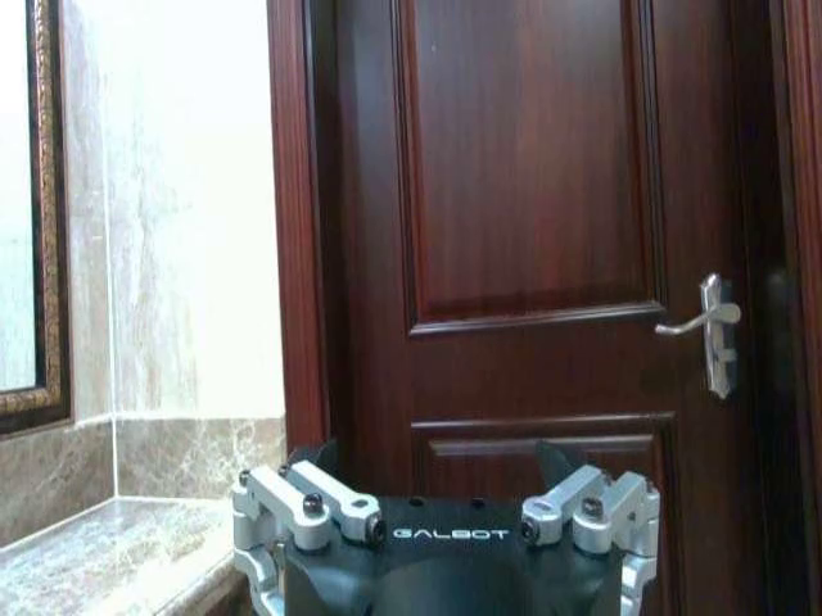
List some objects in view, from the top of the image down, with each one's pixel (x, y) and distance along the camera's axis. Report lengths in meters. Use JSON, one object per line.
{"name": "dark wooden door", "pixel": [529, 189], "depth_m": 0.708}
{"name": "silver door handle", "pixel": [719, 315], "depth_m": 0.602}
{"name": "ornate framed mirror", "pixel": [35, 377], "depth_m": 0.670}

